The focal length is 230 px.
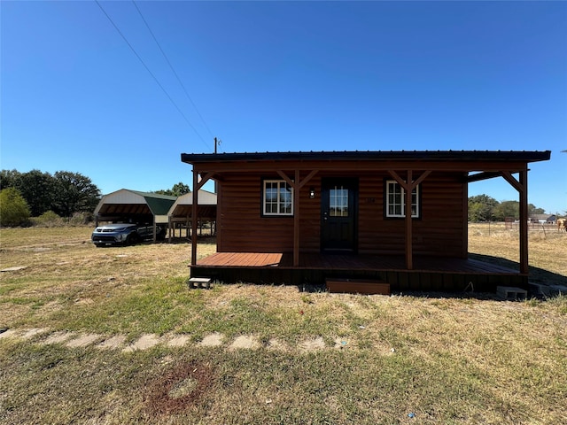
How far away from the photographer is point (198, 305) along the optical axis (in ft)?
12.3

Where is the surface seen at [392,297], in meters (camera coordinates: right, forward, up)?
(2.02, 4.23, -1.56)

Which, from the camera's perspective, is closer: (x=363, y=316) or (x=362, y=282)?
(x=363, y=316)

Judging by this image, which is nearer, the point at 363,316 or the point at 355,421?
the point at 355,421

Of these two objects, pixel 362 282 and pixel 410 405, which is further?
pixel 362 282

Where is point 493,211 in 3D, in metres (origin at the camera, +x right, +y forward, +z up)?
(44.36, 48.19, 0.28)

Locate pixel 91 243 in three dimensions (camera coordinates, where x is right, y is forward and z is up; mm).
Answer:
(-9224, 10992, -1512)

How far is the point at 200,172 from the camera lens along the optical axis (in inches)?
199

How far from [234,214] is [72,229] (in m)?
18.7

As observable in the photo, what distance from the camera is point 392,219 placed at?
6.34 meters

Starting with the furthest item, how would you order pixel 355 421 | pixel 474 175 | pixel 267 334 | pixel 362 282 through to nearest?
pixel 474 175 > pixel 362 282 > pixel 267 334 > pixel 355 421

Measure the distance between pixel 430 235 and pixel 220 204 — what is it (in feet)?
19.6

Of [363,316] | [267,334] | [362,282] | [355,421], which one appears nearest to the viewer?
[355,421]

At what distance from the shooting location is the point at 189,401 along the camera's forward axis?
70.6 inches

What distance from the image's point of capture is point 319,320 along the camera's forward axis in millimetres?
3205

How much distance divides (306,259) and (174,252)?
5.77 m

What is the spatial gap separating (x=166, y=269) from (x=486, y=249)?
504 inches

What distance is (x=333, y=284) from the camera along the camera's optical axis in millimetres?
4434

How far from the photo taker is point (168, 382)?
202 cm

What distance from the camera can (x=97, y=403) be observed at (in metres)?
1.78

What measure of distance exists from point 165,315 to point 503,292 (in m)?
5.97

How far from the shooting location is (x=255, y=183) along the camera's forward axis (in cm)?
663

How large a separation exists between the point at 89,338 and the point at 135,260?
5.16 metres
